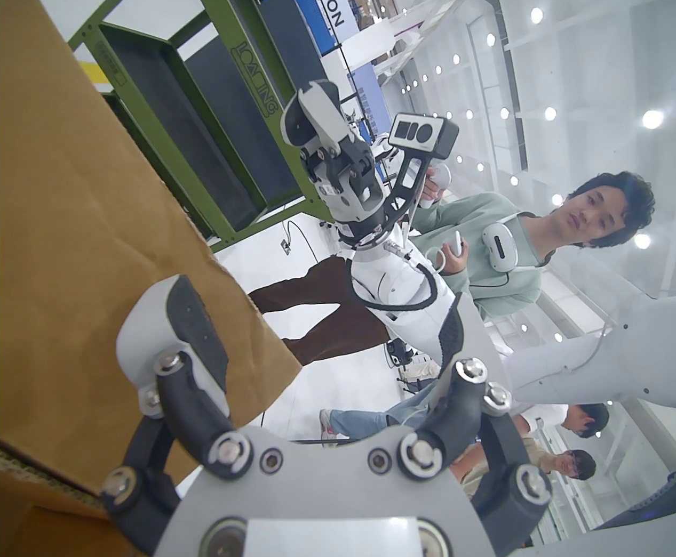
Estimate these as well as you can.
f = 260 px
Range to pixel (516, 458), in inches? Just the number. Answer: 2.7
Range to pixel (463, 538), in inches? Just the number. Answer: 1.8
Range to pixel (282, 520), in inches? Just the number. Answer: 1.9
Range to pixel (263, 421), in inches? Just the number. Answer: 52.8
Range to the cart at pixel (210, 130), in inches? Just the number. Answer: 36.6
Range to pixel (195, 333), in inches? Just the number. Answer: 3.5
